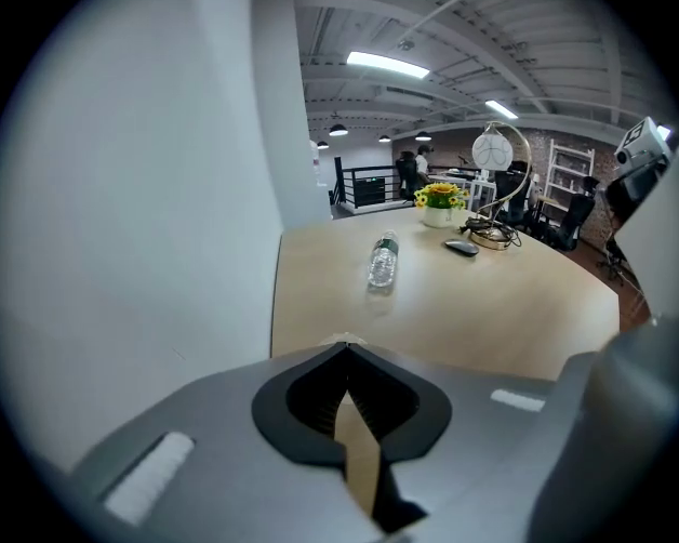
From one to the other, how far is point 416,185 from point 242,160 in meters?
2.949

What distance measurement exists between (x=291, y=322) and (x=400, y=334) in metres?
0.195

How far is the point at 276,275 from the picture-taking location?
44.2cm

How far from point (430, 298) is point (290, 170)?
95.9 centimetres

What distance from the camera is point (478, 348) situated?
19.5 centimetres

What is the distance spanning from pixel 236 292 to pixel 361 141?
6059 millimetres

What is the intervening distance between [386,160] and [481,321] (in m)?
6.452

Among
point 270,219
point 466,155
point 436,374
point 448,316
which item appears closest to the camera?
point 436,374

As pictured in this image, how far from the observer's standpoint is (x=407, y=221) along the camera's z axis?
66.1cm

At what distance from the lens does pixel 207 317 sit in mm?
129

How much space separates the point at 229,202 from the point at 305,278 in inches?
9.35

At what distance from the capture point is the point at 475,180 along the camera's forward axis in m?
2.393

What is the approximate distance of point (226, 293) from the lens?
178mm

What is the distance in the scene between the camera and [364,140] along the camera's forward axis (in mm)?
4425

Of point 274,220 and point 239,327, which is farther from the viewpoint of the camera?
point 274,220

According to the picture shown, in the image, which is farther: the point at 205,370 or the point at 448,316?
the point at 448,316

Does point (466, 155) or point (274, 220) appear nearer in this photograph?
point (274, 220)

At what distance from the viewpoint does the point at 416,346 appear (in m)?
0.225

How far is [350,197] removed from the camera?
3.857m

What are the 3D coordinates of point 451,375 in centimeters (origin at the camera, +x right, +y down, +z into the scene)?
(5.3, 5.0, 6.1)

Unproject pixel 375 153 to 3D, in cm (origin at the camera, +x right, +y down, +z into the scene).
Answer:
(120.9, -400.3, 470.9)

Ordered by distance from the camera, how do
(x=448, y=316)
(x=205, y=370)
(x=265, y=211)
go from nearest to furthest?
(x=205, y=370) → (x=448, y=316) → (x=265, y=211)

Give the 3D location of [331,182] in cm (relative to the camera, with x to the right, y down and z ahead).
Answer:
(-26.5, -282.2, 476.8)
